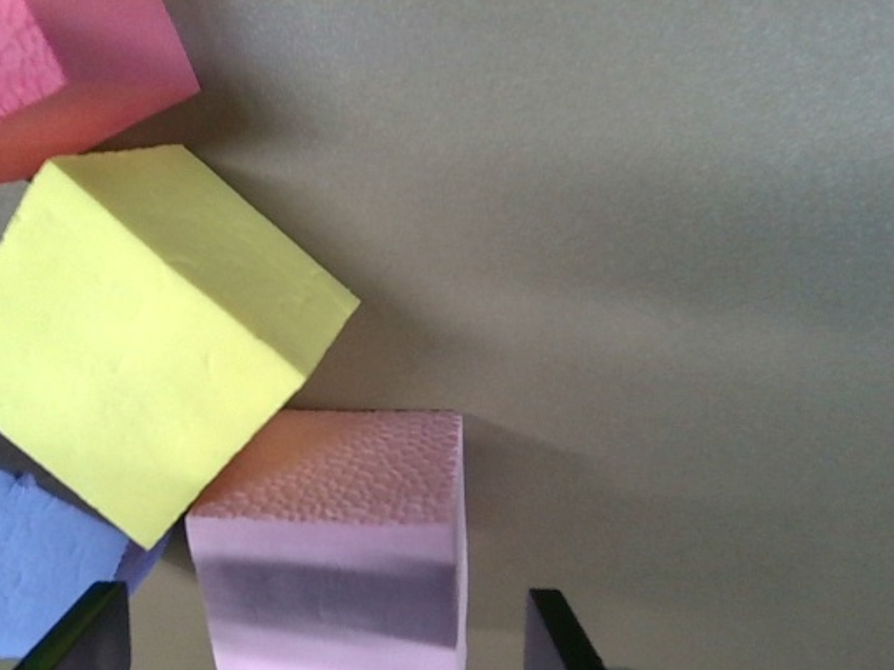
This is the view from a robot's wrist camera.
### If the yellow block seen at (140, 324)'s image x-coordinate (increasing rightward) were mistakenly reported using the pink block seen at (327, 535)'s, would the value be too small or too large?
Too large

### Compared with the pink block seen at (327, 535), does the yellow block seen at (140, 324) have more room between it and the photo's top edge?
No

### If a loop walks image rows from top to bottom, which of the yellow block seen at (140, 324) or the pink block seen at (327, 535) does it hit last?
The pink block

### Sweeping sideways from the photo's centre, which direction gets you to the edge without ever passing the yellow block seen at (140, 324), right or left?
Right

